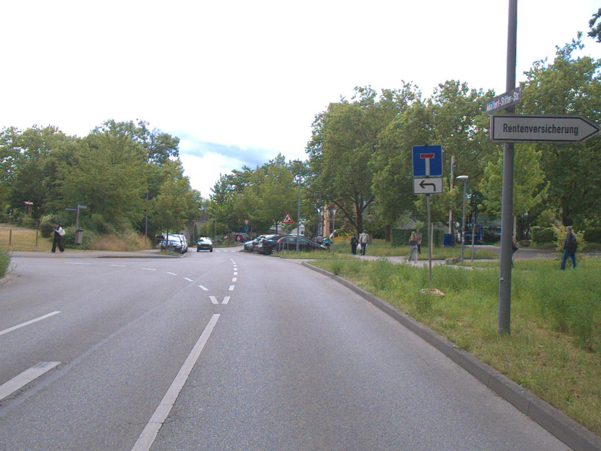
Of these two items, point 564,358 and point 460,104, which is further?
point 460,104

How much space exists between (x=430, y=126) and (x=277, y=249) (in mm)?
15451

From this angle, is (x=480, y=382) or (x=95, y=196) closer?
(x=480, y=382)

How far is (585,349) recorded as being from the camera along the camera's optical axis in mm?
7615

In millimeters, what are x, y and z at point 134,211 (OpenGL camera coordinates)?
(-13629, 1144, -52829)

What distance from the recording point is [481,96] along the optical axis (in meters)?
52.8

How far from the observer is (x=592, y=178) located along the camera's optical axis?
139ft

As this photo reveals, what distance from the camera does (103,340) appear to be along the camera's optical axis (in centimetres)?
841

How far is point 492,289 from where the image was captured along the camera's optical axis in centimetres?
1308

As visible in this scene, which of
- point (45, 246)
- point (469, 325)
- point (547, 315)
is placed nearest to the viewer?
point (469, 325)

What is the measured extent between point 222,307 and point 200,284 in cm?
491

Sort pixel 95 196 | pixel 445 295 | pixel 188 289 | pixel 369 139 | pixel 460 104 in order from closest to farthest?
pixel 445 295, pixel 188 289, pixel 95 196, pixel 460 104, pixel 369 139

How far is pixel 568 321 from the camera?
9.40 meters

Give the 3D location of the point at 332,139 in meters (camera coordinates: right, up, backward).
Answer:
(3.46, 8.94, -71.22)

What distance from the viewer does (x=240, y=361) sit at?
7300mm

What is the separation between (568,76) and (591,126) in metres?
38.2

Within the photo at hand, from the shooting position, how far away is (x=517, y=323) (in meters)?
9.48

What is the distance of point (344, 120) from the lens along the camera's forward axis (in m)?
69.6

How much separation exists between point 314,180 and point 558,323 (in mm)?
69276

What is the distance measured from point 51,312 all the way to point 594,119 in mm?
8920

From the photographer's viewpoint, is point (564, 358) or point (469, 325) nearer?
point (564, 358)

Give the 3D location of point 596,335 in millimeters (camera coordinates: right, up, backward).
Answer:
(3632, -1279, -8037)

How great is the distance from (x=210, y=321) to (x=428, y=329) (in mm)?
3432
